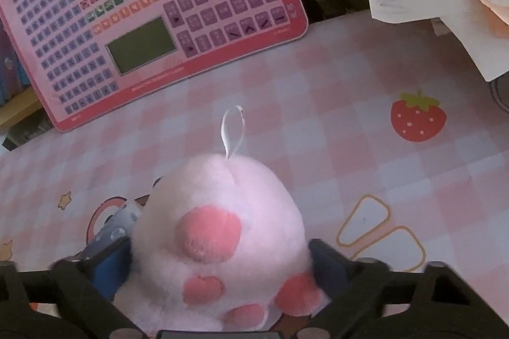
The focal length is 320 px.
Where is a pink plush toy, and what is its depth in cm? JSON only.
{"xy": [221, 247], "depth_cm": 9.3}
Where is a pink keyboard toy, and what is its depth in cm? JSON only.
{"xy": [153, 8], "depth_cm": 26.9}
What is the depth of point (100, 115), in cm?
33.9
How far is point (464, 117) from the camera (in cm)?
15.3
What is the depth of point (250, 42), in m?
0.270
